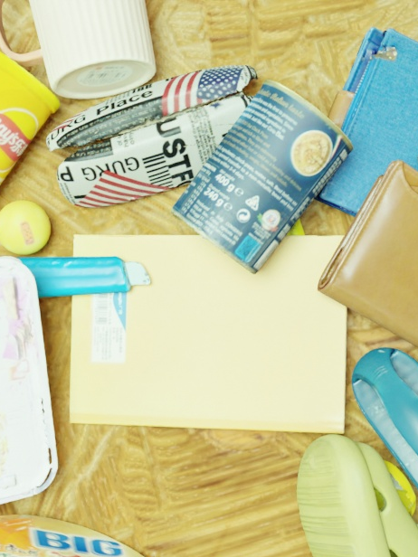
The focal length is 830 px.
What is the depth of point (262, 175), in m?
0.53
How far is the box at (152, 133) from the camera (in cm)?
61.2
